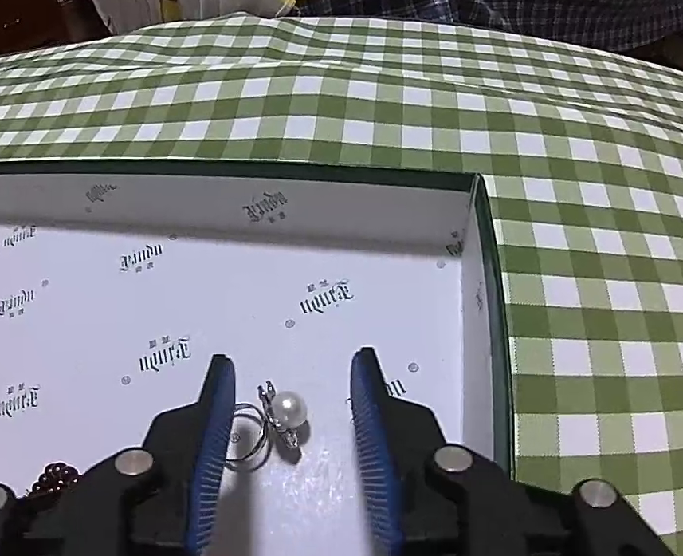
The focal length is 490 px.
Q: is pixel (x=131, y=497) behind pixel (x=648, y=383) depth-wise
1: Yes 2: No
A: 2: No
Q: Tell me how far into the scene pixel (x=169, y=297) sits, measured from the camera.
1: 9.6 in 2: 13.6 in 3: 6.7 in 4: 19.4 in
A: 3: 6.7 in
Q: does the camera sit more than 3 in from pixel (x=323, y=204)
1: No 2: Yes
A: 2: Yes
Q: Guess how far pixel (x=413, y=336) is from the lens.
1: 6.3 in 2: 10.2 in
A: 1: 6.3 in
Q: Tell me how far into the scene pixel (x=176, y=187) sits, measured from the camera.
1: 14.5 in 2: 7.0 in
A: 2: 7.0 in
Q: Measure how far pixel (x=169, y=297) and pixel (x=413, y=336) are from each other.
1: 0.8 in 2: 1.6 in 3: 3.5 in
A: 3: 3.5 in
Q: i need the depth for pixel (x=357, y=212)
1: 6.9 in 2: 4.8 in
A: 1: 6.9 in
